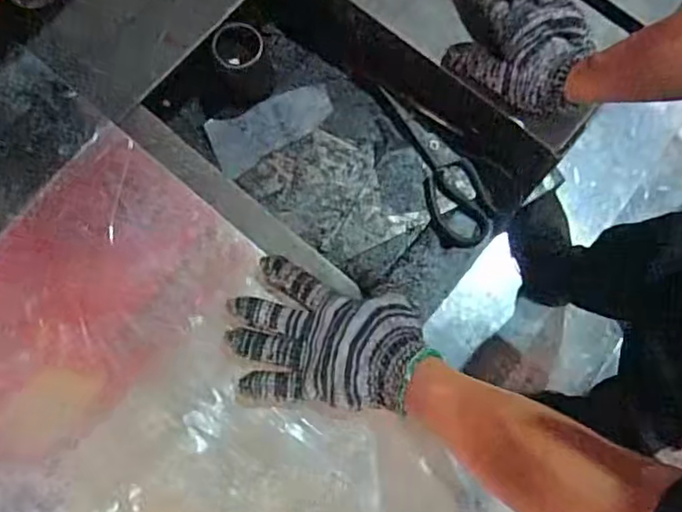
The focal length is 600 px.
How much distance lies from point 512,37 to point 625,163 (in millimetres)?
1013

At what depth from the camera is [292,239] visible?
59.6cm

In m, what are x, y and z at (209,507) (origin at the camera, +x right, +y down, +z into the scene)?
(-0.115, 0.221, 0.526)

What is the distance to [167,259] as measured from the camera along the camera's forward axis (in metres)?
0.577

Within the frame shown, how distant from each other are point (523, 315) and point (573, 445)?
3.508 feet

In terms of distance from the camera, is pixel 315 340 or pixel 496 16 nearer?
pixel 315 340

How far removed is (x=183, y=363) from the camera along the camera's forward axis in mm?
554

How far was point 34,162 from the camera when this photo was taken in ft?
1.979

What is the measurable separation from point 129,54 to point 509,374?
105.9 centimetres

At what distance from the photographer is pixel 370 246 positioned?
0.671 metres

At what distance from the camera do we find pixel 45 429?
54.5 cm

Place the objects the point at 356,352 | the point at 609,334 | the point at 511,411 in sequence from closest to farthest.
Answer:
1. the point at 511,411
2. the point at 356,352
3. the point at 609,334

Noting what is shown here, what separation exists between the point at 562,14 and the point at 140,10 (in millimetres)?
441

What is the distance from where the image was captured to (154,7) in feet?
2.127

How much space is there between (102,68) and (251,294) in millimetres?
294

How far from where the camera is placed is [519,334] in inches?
54.50

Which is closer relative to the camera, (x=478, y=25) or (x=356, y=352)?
(x=356, y=352)

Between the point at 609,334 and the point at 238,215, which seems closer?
the point at 238,215

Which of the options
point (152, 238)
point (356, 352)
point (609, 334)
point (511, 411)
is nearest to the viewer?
point (511, 411)

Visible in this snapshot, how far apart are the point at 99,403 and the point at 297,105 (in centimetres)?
38.7

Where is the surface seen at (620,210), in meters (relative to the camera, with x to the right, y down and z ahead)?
(0.669, -0.110, 1.437)

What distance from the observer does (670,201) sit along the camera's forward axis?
4.714 ft

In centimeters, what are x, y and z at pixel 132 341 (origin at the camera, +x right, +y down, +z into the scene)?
(-19.5, 8.0, 56.1)
